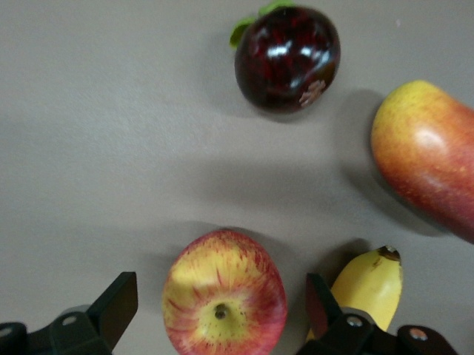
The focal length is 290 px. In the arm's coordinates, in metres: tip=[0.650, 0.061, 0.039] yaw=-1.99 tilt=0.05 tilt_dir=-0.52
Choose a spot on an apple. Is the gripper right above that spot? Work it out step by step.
Apple: pixel (224, 292)
Spot straight below the gripper: (221, 289)
Gap right in the picture ≈ 0.002 m
Gap up in the picture ≈ 0.004 m
Picture right, in the arm's axes = (cos(yaw), sin(yaw)) = (cos(-1.99), sin(-1.99)) = (-0.407, -0.913)
Picture up, in the arm's axes = (-sin(yaw), cos(yaw)) = (0.913, -0.407)
Move = gap right × picture right + gap up × picture up = 0.002 × (-0.407, -0.913) + 0.004 × (0.913, -0.407) = (0.003, -0.003) m
New position = tip + move = (0.650, 0.061) + (0.003, -0.003) = (0.653, 0.058) m
Distance to move = √(0.003² + (-0.003)²) = 0.004 m
Lined up (within 0.02 m)? 0.004 < 0.02, so yes
